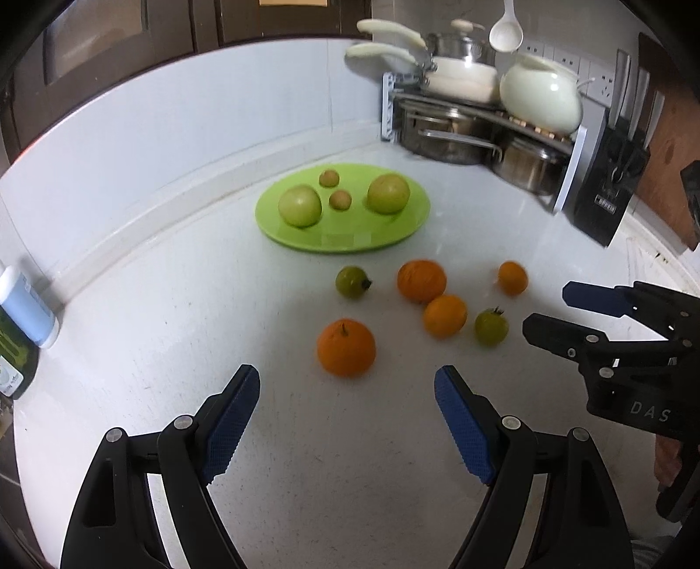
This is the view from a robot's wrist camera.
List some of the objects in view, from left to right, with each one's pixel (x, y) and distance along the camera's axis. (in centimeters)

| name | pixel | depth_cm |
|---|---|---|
| green tomato | [300, 206] | 28.1 |
| orange fruit | [346, 348] | 17.3 |
| green tomato | [352, 282] | 22.7 |
| green oval plate | [358, 228] | 30.4 |
| green tomato | [388, 194] | 29.5 |
| orange fruit | [421, 281] | 21.2 |
| orange fruit | [445, 315] | 19.5 |
| stainless steel pot | [450, 135] | 38.8 |
| green tomato | [491, 328] | 19.0 |
| orange fruit | [512, 279] | 22.3 |
| stainless steel pot | [531, 166] | 36.3 |

